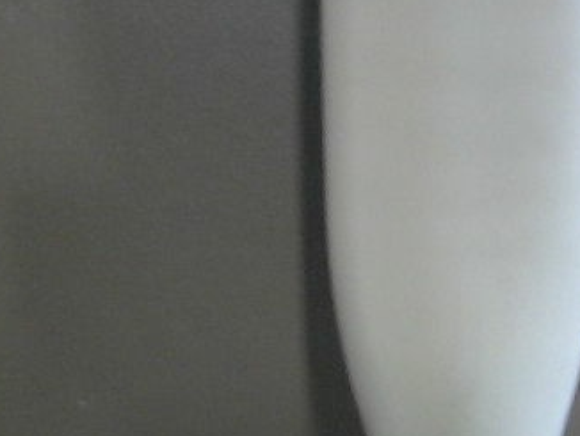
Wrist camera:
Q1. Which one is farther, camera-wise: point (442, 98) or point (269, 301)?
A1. point (269, 301)

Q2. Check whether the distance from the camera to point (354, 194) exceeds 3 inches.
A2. yes

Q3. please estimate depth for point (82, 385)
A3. 7.8 inches

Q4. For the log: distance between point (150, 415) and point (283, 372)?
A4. 1.3 inches

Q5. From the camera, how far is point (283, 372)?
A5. 7.7 inches

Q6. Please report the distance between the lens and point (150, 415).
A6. 7.8 inches

